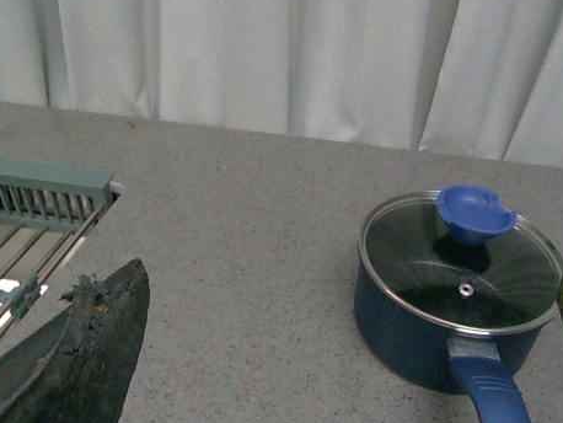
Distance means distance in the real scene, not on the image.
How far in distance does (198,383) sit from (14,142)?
505 millimetres

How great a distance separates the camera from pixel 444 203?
1.261 ft

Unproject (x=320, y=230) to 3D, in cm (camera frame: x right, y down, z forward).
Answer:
(4.4, 2.1, 55.8)

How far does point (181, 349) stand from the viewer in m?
0.42

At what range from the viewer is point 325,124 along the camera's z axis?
72.8cm

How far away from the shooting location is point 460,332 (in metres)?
0.34

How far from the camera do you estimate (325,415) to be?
37.5 centimetres

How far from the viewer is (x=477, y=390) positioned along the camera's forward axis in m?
0.30

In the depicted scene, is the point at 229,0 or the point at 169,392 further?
the point at 229,0

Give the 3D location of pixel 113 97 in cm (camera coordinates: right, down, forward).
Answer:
(-25.9, -17.6, 76.1)

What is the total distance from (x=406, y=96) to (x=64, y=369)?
65.3cm

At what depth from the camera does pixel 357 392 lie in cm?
39.1

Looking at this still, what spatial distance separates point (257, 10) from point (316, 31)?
0.08 m

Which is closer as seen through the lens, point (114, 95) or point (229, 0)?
point (229, 0)

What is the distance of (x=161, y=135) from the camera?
28.71 inches

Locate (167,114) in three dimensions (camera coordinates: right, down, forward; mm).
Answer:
(-177, -151, 767)

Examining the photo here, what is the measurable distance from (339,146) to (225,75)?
195 millimetres

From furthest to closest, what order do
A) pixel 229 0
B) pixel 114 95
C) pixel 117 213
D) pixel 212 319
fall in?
1. pixel 114 95
2. pixel 229 0
3. pixel 117 213
4. pixel 212 319

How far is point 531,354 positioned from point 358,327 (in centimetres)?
15.5

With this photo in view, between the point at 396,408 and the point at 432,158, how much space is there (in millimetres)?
415

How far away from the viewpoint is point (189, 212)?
0.58 metres

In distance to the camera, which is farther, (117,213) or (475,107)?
(475,107)

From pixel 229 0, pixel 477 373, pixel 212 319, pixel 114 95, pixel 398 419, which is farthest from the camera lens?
pixel 114 95
